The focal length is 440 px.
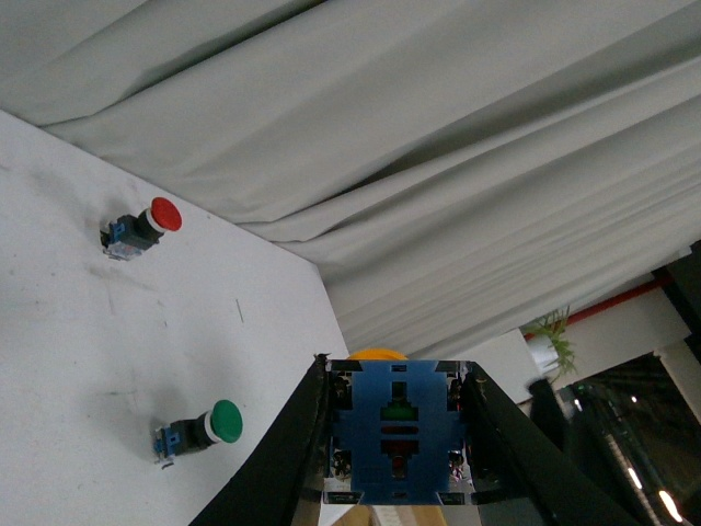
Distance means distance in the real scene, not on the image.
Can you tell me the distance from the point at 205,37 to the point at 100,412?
1.070 feet

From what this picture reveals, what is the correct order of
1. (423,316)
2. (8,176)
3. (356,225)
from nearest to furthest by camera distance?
(8,176), (356,225), (423,316)

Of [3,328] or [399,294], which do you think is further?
[399,294]

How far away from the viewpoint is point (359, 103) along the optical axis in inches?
20.86

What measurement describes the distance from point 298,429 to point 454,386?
0.04 metres

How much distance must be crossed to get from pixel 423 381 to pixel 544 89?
0.65 meters

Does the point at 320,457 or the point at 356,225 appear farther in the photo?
the point at 356,225

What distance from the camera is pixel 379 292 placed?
3.321ft

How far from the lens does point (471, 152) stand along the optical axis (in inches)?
26.69

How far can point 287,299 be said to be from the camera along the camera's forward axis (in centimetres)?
78.6

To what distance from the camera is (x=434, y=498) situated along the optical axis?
3.46 inches

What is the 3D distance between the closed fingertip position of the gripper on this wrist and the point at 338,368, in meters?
0.01

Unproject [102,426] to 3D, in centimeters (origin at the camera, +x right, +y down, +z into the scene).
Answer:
(-20.2, 12.8, 35.1)

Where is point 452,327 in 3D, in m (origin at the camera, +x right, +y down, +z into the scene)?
(0.333, 0.189, 1.426)

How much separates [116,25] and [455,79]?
37.7cm

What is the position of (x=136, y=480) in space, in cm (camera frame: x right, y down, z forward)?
(-17.7, 17.4, 35.7)

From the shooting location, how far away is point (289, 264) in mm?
844

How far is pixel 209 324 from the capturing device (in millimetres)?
542

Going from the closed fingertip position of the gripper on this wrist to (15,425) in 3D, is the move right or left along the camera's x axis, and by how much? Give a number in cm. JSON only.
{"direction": "left", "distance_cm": 23.8}

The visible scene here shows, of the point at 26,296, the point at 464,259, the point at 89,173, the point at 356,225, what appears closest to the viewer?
the point at 26,296

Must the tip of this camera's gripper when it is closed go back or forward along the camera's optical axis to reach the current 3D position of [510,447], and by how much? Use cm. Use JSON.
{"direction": "back", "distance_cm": 3.0}

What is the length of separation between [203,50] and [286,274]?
0.48m

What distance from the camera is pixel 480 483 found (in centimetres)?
8.2

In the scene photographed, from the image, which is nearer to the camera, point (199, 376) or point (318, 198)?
point (199, 376)

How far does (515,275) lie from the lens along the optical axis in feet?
3.92

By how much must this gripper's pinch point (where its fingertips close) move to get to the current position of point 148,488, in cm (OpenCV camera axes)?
(-17.9, 16.2, 26.2)

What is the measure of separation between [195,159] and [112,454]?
334 mm
